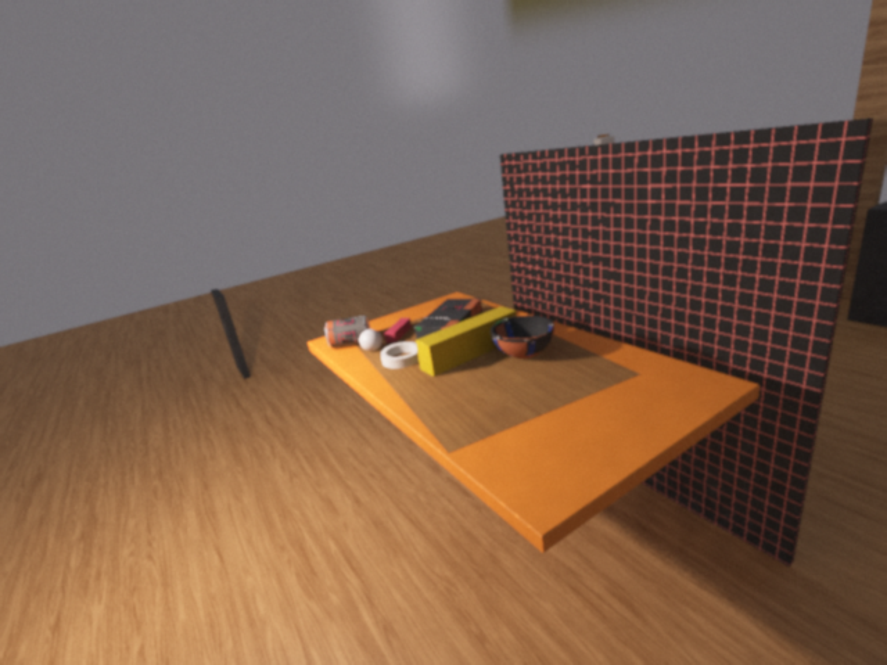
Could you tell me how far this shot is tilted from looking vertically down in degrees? 68°
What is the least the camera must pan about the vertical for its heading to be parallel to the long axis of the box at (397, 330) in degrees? 22°
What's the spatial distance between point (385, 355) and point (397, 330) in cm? 14.5 cm
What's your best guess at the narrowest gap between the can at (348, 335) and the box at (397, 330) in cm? 4.3 cm
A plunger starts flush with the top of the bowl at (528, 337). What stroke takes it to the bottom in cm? 6.3 cm
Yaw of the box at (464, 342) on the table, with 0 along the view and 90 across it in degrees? 58°
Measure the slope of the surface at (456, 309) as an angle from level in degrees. 1°
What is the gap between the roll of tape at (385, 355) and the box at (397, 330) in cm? 6.1 cm
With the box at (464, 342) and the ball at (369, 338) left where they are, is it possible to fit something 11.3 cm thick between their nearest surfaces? yes
